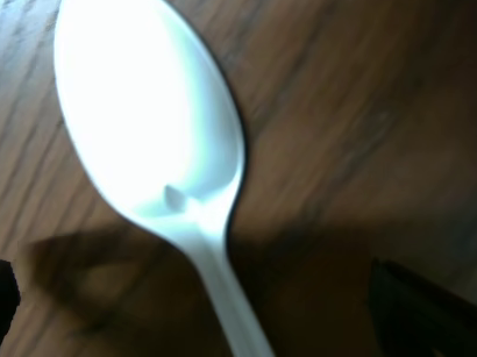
How far must you still advance to be level with the white spoon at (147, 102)? Use inches.

0.4

Tell the distance of the fingers tips to the white handle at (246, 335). Use inches.

1.1

Which way, up or down in its own camera frame, should the end effector shift to point directly at the white spoon?

up

